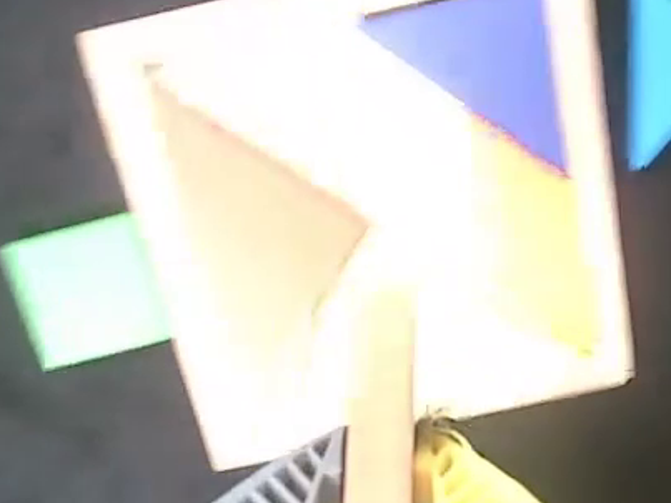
the tray seen at x=601, y=195 distance from the light blue triangle seen at x=670, y=62 - 35 millimeters
the green square aperture needed - 39 millimeters
the light blue triangle depth - 187 millimeters
